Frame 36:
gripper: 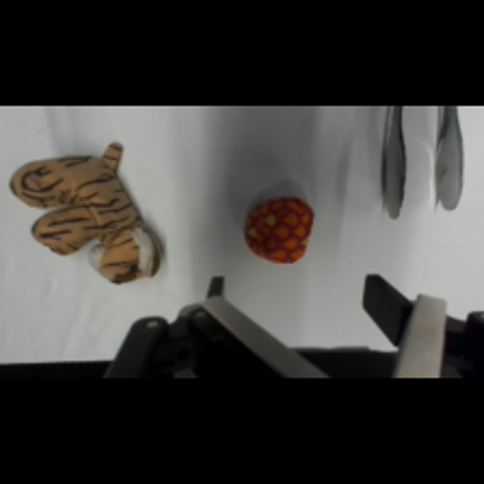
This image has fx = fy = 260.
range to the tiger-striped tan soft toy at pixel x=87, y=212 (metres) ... 0.219
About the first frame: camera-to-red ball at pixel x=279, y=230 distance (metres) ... 0.241
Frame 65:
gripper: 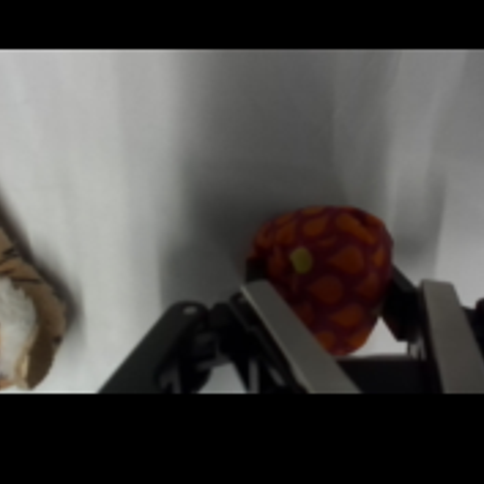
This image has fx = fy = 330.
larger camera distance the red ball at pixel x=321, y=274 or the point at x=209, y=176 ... point at x=209, y=176
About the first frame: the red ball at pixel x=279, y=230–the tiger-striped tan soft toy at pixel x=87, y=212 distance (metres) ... 0.166
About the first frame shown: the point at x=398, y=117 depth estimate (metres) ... 0.244
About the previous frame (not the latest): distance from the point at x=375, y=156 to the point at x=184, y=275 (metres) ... 0.243
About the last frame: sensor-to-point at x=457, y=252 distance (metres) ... 0.180
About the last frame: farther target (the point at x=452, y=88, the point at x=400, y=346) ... point at x=400, y=346
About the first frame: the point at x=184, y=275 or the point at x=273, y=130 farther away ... point at x=184, y=275
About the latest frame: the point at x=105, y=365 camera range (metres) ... 0.195
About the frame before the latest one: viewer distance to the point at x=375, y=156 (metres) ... 0.270
